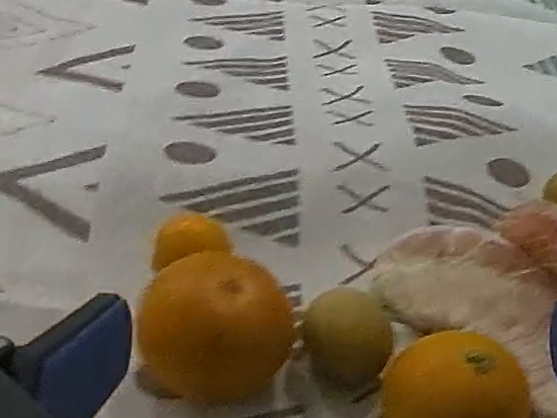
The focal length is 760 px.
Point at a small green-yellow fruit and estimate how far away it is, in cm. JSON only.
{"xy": [348, 331], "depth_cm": 19.8}
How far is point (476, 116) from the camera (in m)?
0.308
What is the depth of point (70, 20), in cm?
34.3
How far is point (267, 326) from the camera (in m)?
0.185
